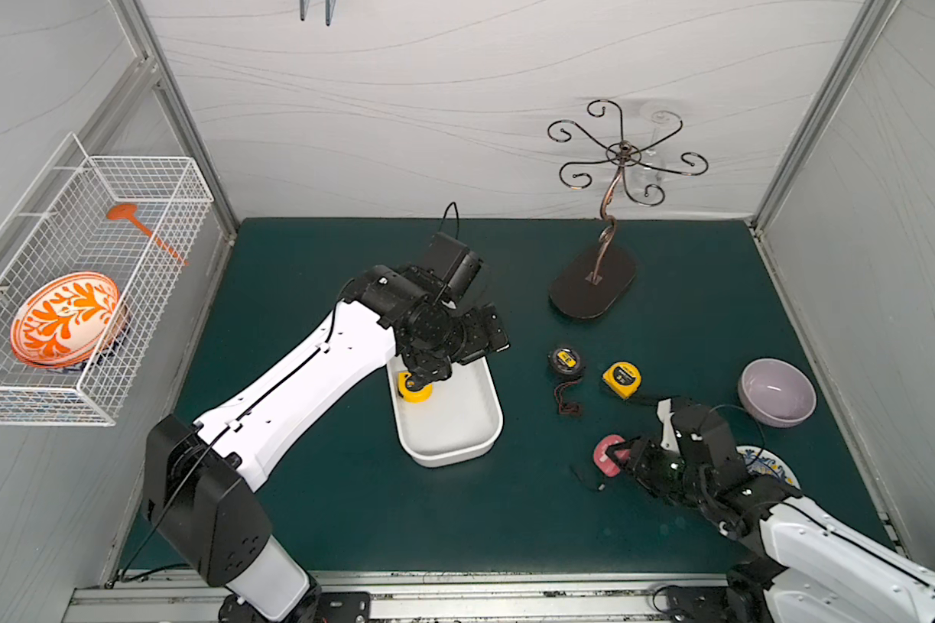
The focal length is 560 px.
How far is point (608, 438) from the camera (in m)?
0.89
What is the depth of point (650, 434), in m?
0.78
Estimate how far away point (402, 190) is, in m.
1.21
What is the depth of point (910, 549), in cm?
86.0
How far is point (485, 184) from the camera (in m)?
1.19
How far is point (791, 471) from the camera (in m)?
0.83
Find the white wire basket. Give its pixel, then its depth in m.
(50, 321), 0.639 m
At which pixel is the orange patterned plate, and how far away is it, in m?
(68, 315), 0.650 m
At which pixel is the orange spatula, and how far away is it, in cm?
(119, 210), 79.2 cm
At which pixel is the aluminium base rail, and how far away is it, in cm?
(106, 621), 76.1 cm
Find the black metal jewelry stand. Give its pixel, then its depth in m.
(593, 285), 1.110 m
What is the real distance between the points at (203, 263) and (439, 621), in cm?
83.9
